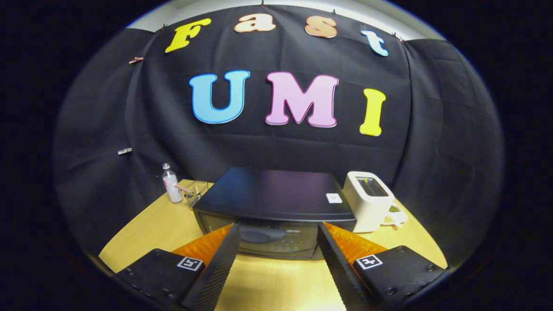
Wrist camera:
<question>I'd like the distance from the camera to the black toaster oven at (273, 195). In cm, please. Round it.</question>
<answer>Roughly 31 cm.</answer>
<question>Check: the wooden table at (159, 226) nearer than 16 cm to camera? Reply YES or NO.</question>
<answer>NO.</answer>
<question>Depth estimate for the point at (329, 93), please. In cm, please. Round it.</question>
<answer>Roughly 74 cm.</answer>
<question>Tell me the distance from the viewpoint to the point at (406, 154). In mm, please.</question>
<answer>Roughly 807 mm.</answer>
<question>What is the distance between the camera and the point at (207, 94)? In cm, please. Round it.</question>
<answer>Roughly 74 cm.</answer>
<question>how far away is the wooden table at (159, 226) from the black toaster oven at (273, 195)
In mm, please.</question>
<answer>Roughly 438 mm.</answer>
